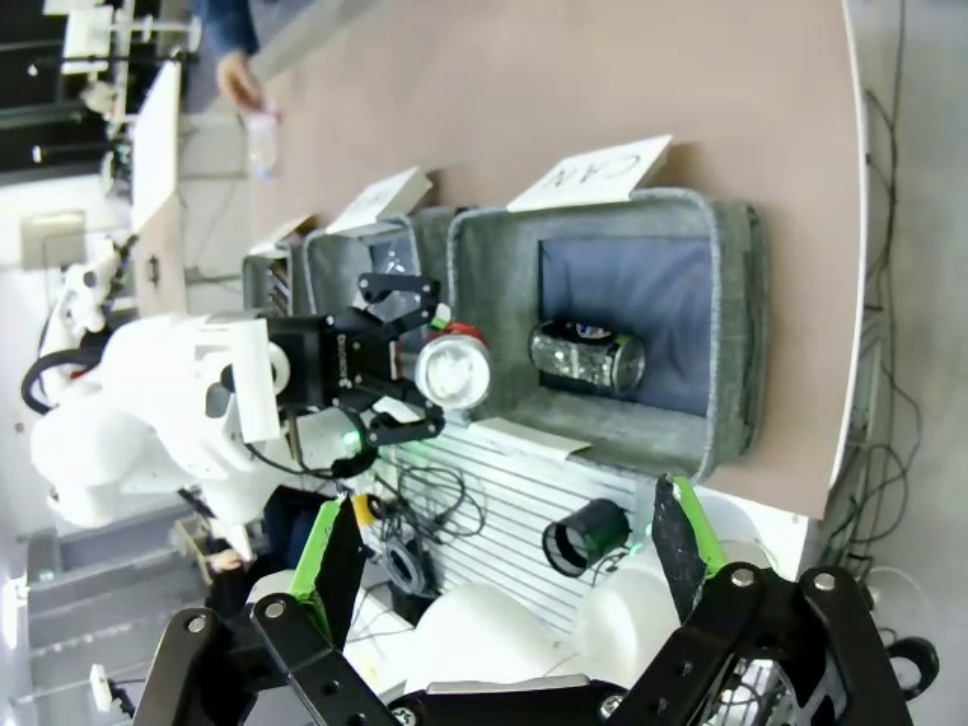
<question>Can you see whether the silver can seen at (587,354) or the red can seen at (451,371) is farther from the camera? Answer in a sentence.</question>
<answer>It's the silver can.</answer>
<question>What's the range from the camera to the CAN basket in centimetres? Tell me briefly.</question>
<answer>Depth: 36.7 centimeters.</answer>
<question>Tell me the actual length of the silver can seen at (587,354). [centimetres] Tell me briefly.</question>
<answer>Roughly 11.9 centimeters at its longest.</answer>
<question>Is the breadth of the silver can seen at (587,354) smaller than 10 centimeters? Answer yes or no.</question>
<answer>yes</answer>
